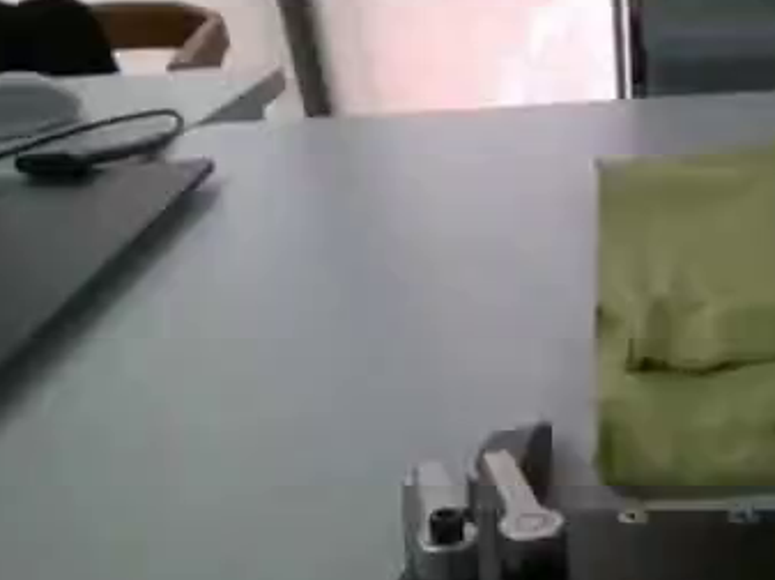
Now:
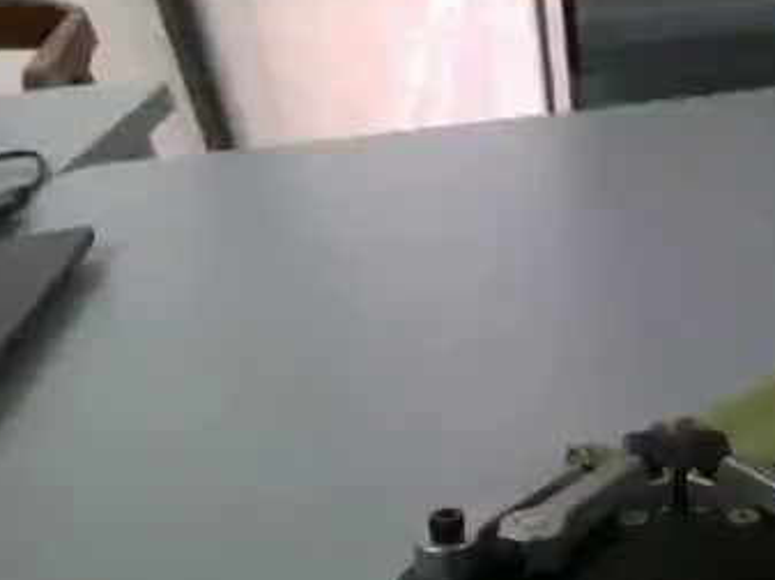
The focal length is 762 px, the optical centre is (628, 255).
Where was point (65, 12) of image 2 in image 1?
[205, 18]
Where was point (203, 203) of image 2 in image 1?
[299, 153]
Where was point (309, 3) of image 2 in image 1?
[412, 18]
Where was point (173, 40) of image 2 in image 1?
[291, 46]
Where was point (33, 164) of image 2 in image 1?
[172, 119]
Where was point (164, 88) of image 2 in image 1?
[279, 72]
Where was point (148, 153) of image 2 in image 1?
[260, 117]
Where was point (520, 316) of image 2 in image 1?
[532, 238]
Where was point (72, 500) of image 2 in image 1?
[183, 327]
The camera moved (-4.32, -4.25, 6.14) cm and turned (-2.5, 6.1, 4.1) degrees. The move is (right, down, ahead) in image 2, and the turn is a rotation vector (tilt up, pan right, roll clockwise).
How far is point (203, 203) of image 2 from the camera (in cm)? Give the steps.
In image 1: (299, 153)
Lens distortion: small
Without the rotation = (299, 153) rotated by (2.5, -6.1, -4.1) degrees = (187, 141)
Shift in y = 141 − 203 = -62 px
Pixels from centre = 141 − 255 = -114 px
Depth = (focal length × move down − pixels from centre × move ahead) ÷ shift = (762 × (-4.25) − (-114) × 6.14) ÷ (-62) = (-3238.5 − (-699.96)) ÷ (-62) = -2538.54 ÷ (-62) = 40.9 cm
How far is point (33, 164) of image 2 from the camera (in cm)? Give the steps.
In image 1: (172, 119)
Lens distortion: small
Without the rotation = (172, 119) rotated by (2.5, -6.1, -4.1) degrees = (39, 112)
Shift in y = 112 − 164 = -52 px
Pixels from centre = 112 − 255 = -143 px
Depth = (focal length × move down − pixels from centre × move ahead) ÷ shift = (762 × (-4.25) − (-143) × 6.14) ÷ (-52) = (-3238.5 − (-878.02)) ÷ (-52) = -2360.48 ÷ (-52) = 45.4 cm
